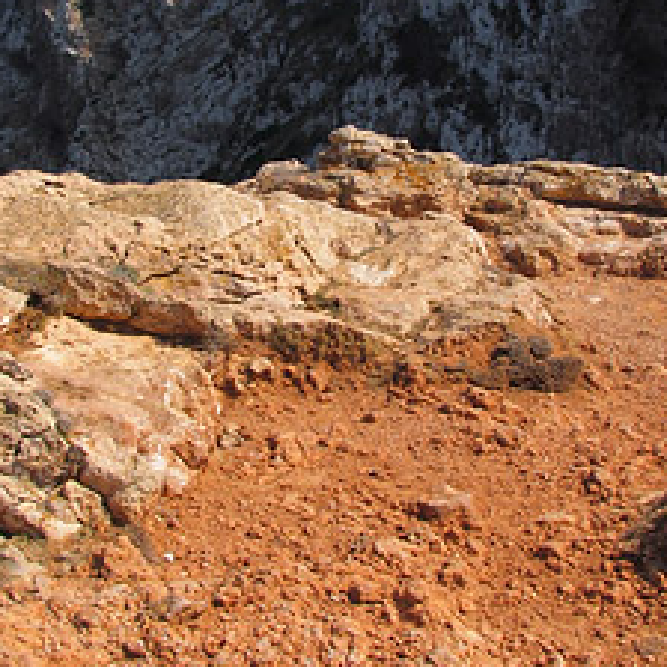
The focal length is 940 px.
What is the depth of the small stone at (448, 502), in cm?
565.4
